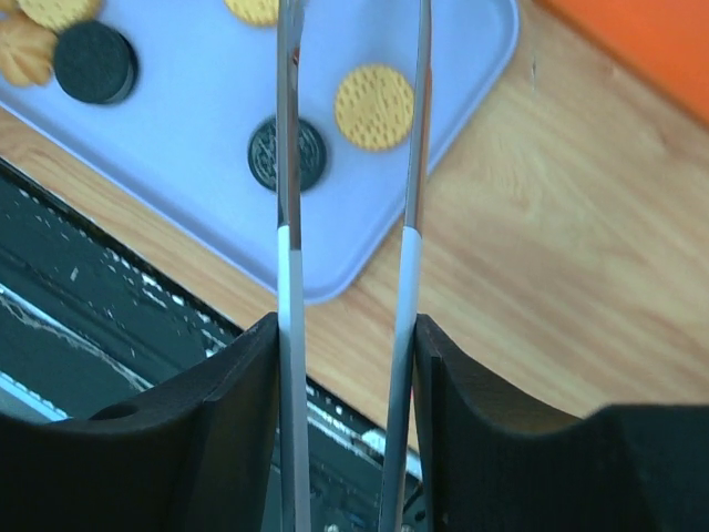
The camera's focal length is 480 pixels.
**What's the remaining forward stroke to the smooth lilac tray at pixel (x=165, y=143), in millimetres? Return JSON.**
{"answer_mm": 163}

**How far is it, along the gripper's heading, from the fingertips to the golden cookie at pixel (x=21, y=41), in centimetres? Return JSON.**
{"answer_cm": 19.5}

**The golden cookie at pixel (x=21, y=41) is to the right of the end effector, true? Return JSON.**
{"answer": false}

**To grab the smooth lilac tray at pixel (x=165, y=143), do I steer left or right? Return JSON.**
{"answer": "left"}

